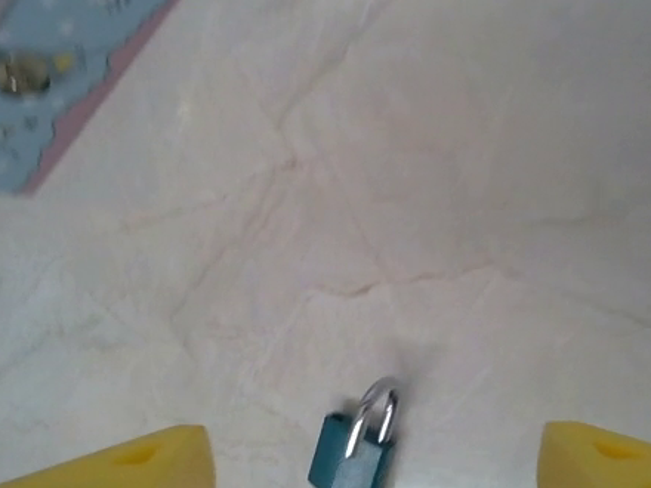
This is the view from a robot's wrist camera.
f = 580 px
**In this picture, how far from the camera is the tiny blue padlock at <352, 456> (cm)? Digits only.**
18.6

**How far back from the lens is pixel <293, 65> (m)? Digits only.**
0.215

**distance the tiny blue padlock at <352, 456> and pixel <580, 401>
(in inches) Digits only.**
2.9

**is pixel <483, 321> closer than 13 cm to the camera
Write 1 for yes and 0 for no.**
0

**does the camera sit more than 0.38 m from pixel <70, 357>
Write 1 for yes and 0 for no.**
0

